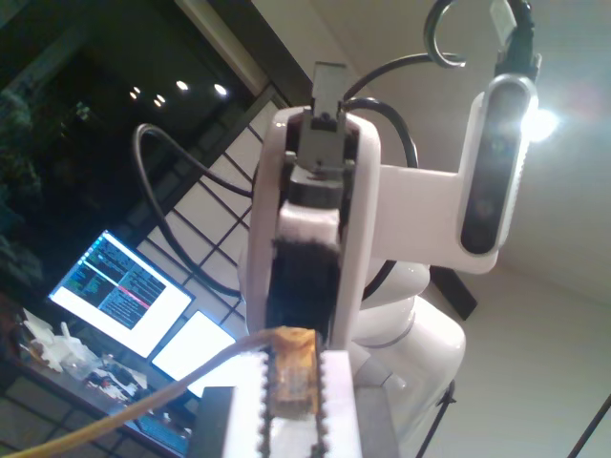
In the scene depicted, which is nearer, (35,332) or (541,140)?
(35,332)

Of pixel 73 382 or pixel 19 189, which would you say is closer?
pixel 73 382

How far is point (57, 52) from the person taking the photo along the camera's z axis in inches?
120.82

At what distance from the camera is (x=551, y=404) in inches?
129.50

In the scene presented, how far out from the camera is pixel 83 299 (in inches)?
101.07

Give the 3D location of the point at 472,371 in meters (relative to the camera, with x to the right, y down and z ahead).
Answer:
(1.061, 0.887, 3.756)

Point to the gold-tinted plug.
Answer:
[291,376]

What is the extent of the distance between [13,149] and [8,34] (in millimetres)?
562

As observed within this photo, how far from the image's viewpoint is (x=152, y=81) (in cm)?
339.9

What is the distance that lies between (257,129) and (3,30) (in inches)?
57.75

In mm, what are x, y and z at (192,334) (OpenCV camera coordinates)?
(-575, 508, 2934)

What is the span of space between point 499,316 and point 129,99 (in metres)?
2.708

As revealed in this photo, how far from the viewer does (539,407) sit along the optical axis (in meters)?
3.316

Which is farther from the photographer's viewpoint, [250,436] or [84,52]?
[84,52]

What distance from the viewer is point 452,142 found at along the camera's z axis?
10.755ft

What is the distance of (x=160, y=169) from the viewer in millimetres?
3402

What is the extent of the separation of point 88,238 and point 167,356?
2.751 feet

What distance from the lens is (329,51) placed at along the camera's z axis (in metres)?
3.384
